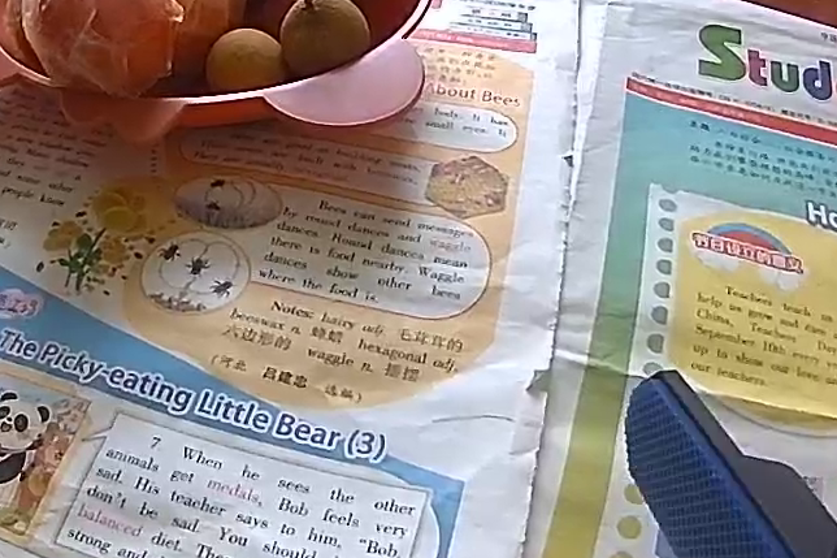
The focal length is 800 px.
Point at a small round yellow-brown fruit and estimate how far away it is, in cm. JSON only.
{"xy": [325, 30], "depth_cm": 22.5}
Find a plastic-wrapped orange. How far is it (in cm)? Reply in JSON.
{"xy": [102, 18], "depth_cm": 20.1}
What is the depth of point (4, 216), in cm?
22.2
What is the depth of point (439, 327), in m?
0.190
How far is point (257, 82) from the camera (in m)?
0.236
